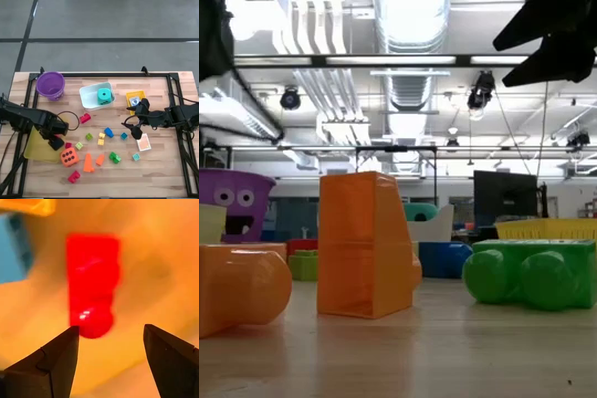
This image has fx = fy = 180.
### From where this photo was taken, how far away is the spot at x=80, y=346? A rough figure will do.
Approximately 17 centimeters

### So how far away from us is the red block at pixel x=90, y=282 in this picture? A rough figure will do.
Approximately 10 centimeters

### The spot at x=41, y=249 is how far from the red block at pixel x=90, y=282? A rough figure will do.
Approximately 5 centimeters

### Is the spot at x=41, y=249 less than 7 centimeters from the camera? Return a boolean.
False

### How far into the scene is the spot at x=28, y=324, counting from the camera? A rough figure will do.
Approximately 15 centimeters

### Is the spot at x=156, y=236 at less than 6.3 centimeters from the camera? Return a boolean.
False

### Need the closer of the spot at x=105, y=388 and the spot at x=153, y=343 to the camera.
The spot at x=153, y=343

